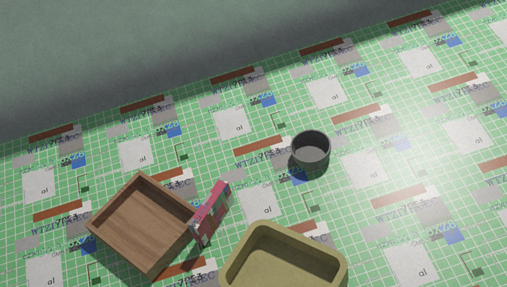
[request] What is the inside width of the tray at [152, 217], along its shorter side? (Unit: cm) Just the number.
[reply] 10.0
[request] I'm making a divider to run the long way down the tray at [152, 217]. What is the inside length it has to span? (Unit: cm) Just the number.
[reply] 11.7
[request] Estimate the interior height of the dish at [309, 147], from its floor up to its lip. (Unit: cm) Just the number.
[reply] 2.1
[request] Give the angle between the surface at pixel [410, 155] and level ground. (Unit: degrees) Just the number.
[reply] 0
